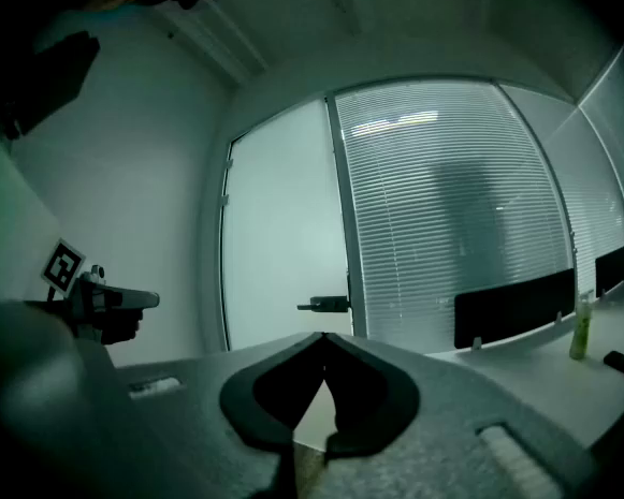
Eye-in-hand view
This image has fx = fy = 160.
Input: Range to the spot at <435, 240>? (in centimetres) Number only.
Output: 56.8
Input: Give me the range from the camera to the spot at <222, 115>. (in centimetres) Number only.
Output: 138.6
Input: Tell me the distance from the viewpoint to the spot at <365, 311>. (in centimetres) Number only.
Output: 65.6
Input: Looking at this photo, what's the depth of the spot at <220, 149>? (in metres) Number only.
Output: 1.257
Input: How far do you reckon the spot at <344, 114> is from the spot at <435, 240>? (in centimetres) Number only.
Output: 89.5
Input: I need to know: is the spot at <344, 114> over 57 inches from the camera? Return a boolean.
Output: False
